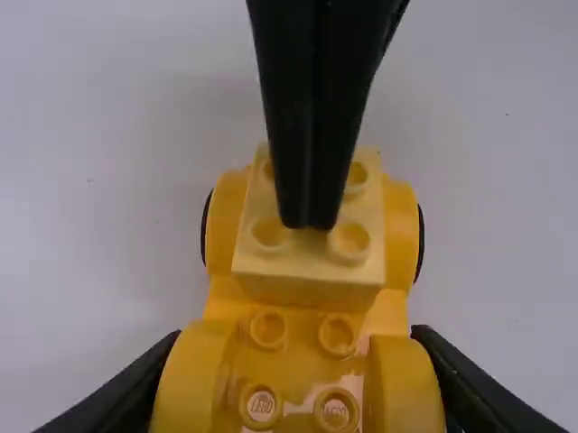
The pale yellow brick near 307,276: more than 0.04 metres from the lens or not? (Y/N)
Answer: Y
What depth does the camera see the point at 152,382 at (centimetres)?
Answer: 6.9 centimetres
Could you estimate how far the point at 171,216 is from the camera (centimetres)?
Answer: 12.9 centimetres
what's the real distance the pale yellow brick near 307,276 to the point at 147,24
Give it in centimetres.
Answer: 20.0 centimetres
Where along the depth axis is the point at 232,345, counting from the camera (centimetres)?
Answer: 7.9 centimetres
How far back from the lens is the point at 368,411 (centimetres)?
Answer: 7.4 centimetres
